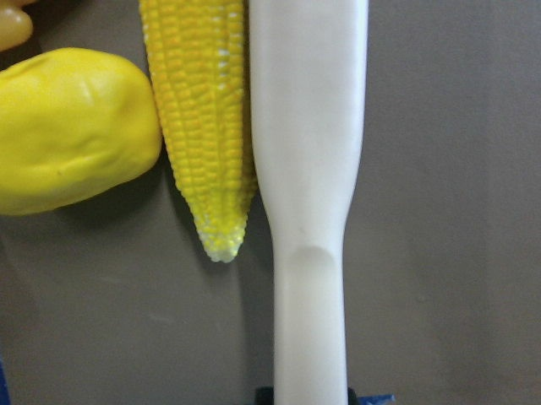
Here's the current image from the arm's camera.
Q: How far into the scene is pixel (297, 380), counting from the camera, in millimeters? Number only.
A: 127
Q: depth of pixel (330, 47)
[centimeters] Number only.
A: 12.7
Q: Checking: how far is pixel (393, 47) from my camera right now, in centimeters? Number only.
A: 19.1
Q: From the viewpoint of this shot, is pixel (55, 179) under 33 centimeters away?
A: yes
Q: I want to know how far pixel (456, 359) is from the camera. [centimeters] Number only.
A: 21.4
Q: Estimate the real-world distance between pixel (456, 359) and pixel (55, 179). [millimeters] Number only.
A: 217
